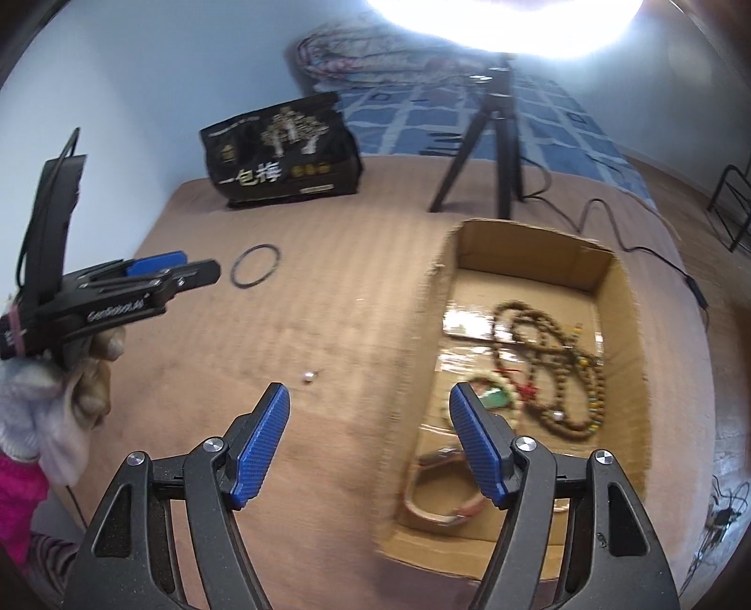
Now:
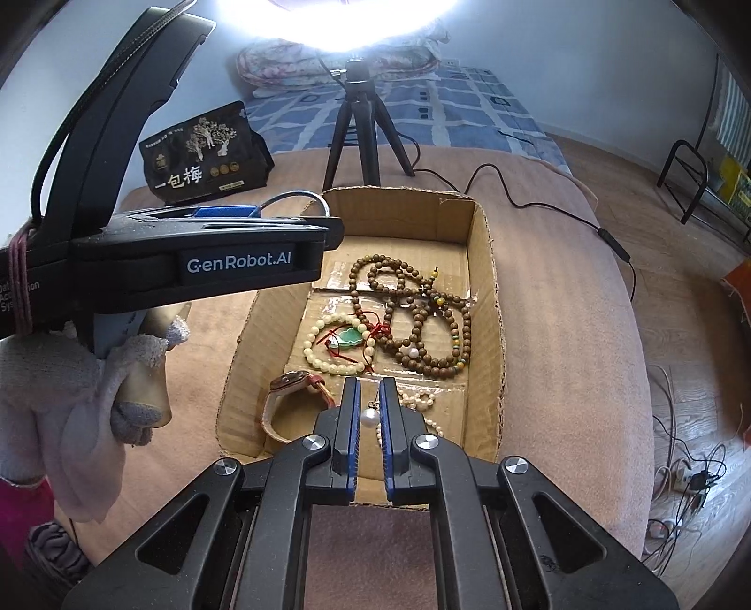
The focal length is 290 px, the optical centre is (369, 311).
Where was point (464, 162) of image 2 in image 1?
[571, 192]
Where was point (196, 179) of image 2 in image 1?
[273, 177]
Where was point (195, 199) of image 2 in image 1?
[268, 200]
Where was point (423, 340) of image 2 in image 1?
[565, 402]
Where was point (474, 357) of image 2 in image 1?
[609, 421]
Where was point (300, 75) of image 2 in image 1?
[366, 71]
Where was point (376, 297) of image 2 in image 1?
[517, 351]
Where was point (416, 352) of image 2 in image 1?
[559, 415]
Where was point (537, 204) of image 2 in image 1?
[641, 249]
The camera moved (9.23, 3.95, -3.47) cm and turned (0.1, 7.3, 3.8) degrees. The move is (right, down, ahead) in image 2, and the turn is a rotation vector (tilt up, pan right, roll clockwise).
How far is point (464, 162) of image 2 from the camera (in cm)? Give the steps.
Match in image 1: (571, 192)
Lens distortion: too large to triangulate
Depth by eye ~ 39.3 cm
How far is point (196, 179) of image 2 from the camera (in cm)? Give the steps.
Match in image 1: (273, 177)
Lens distortion: too large to triangulate
Depth by eye ~ 38.8 cm
